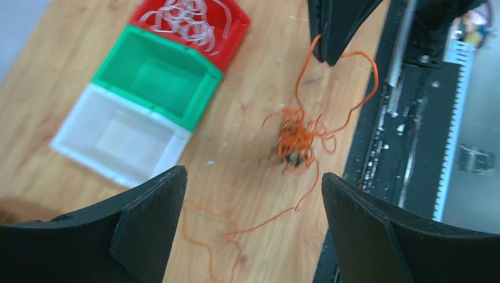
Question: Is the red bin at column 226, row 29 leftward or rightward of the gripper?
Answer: Left

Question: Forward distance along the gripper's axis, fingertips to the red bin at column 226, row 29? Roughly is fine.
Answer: 40 centimeters

